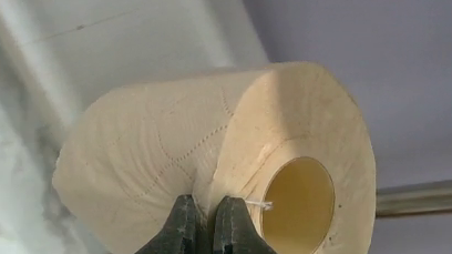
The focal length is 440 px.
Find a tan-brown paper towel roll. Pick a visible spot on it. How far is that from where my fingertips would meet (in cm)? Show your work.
Where the fingertips would meet: pixel (211, 204), depth ≈ 14.9 cm
Tan-brown paper towel roll: pixel (275, 134), depth ≈ 15.5 cm
Ahead = object depth - fingertip depth = 15.5 - 14.9 = 0.6 cm
Right of the fingertips ≈ 2.2 cm
Down from the fingertips ≈ -2.4 cm
Distance = sqrt(ahead^2 + right^2 + down^2) = sqrt(0.6^2 + 2.2^2 + (-2.4)^2) = 3.3 cm
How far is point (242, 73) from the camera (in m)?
0.157
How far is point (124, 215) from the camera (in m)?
0.170
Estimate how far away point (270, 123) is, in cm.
15.2
